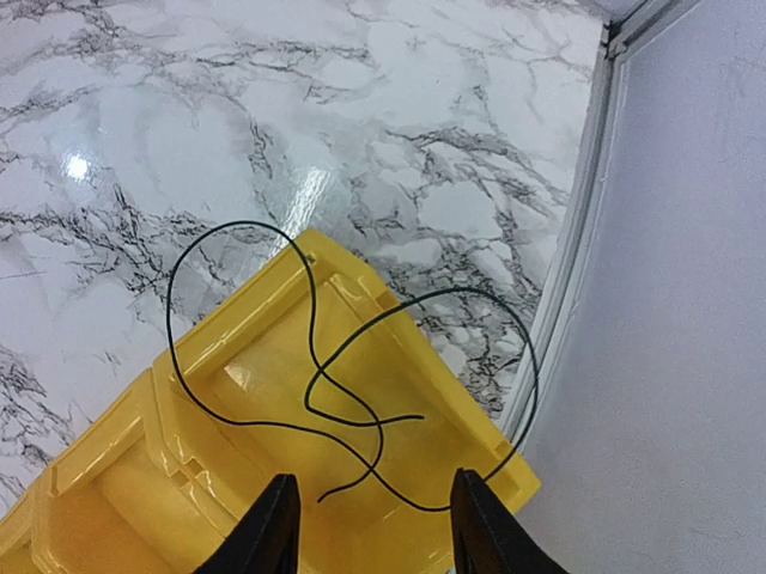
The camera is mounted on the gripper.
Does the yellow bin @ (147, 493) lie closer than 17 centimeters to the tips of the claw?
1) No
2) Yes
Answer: 1
